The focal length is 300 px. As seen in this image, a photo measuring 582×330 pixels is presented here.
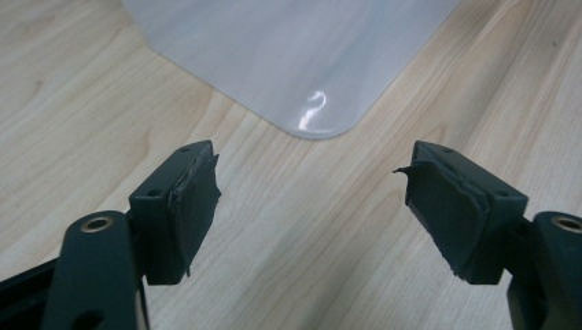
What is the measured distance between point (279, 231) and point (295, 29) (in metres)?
0.145

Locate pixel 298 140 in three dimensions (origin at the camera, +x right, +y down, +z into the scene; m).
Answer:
(0.004, -0.013, 0.162)

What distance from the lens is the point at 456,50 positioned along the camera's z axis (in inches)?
7.45

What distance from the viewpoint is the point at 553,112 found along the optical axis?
161 millimetres

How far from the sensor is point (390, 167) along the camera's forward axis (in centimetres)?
15.1

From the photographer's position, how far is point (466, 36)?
195 mm

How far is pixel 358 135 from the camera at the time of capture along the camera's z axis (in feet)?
0.529

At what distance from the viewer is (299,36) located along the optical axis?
20.5 centimetres

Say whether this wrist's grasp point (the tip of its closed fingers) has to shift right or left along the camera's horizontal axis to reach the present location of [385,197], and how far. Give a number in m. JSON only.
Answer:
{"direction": "right", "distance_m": 0.035}

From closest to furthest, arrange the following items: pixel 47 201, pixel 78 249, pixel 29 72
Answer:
pixel 78 249 < pixel 47 201 < pixel 29 72

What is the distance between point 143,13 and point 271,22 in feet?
0.339

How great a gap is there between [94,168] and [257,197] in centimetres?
9.3

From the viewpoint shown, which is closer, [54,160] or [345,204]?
[345,204]

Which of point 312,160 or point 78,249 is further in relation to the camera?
point 312,160

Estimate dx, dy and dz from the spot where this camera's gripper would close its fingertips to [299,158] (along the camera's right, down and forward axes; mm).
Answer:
(-5, -5, 45)

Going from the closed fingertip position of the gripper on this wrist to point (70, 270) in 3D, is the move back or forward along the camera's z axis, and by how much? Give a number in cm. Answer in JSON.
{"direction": "back", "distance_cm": 5.5}

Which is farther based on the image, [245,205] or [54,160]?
[54,160]

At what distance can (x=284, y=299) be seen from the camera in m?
0.123

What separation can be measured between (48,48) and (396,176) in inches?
10.07

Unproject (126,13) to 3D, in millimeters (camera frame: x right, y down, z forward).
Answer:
(-129, -120, 232)

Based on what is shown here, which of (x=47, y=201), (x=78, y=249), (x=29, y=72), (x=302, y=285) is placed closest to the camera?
(x=78, y=249)

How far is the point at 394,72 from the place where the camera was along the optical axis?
0.183 metres

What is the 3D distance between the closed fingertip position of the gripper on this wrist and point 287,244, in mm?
42

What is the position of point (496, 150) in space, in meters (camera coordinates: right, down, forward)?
(0.105, -0.008, 0.152)

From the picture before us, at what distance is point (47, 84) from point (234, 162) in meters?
0.147

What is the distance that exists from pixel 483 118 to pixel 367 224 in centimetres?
9.1

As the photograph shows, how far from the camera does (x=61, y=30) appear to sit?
0.226 meters
